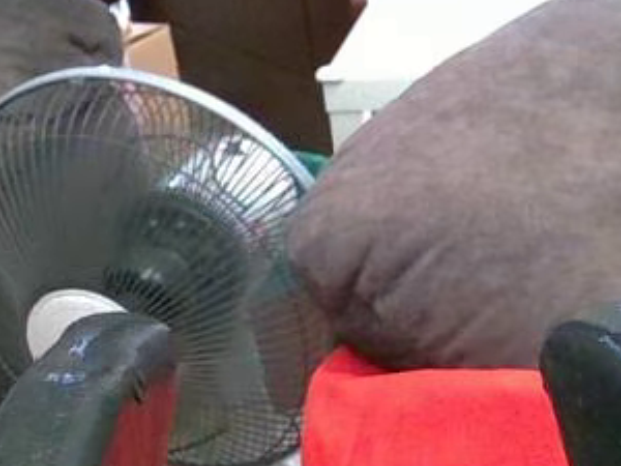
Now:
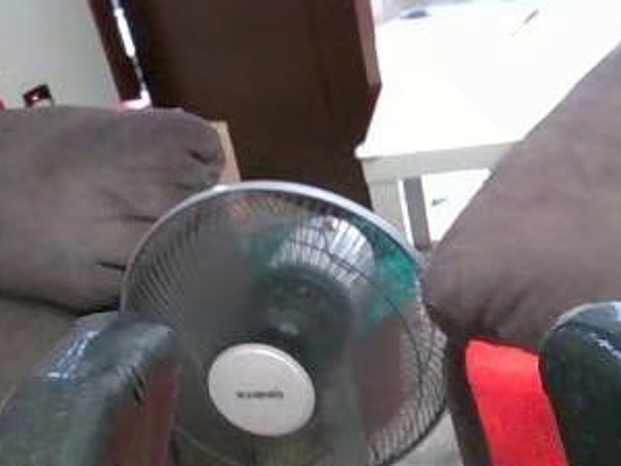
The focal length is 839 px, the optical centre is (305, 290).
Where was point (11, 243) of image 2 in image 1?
out of view
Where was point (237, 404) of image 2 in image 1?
hidden
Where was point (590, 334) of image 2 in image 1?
on the gripper
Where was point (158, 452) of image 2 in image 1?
on the gripper
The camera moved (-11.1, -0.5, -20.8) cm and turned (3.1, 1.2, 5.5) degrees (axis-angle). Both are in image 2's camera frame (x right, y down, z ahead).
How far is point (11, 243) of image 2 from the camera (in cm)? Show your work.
In image 1: out of view, so can't triangulate
Depth ≈ 92.1 cm
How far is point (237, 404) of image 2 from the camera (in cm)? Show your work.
In image 1: hidden, so can't triangulate
Depth ≈ 79.2 cm
